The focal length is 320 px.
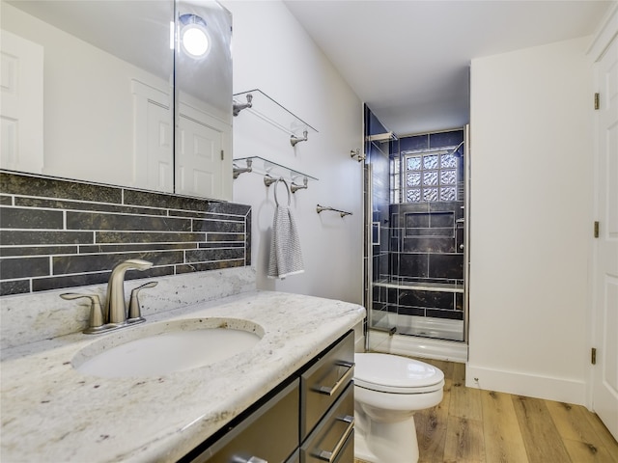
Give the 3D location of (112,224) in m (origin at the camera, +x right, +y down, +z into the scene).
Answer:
(-0.53, -0.02, 0.87)

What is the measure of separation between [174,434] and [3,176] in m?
0.66

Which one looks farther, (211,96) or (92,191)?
(211,96)

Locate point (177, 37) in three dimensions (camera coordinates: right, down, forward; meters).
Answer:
(-0.44, -0.65, 1.07)

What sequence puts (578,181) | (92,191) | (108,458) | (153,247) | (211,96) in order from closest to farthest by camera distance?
(108,458)
(92,191)
(153,247)
(211,96)
(578,181)

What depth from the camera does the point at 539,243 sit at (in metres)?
2.17

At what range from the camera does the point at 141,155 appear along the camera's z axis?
3.10ft

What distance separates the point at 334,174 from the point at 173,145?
152cm

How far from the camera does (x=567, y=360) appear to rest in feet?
6.89

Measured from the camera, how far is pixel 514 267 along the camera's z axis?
223 cm

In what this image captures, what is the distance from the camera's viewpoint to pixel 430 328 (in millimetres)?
3475

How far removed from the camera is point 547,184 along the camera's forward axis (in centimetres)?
215

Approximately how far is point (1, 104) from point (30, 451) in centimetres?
67

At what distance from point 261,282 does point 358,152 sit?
1768mm

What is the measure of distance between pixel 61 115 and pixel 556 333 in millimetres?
2779

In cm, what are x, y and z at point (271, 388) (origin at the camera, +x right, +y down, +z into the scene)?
(-7, 28, 57)

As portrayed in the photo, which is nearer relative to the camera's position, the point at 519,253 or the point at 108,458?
the point at 108,458

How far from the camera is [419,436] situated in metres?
1.73

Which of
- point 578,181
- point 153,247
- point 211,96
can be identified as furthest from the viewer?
point 578,181

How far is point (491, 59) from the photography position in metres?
2.29

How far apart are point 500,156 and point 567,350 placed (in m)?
1.36

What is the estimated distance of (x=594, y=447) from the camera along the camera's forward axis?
64.2 inches
